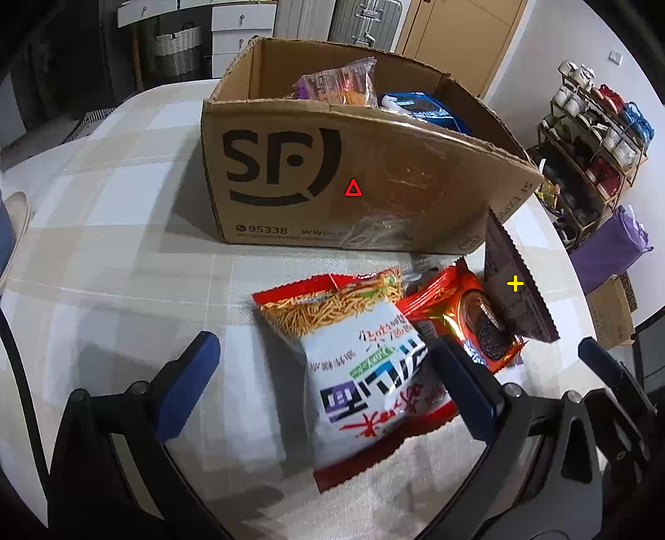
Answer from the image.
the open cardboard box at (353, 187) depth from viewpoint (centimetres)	15.0
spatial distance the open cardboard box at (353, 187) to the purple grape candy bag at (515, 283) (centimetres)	12.3
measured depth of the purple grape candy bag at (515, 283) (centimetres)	13.4
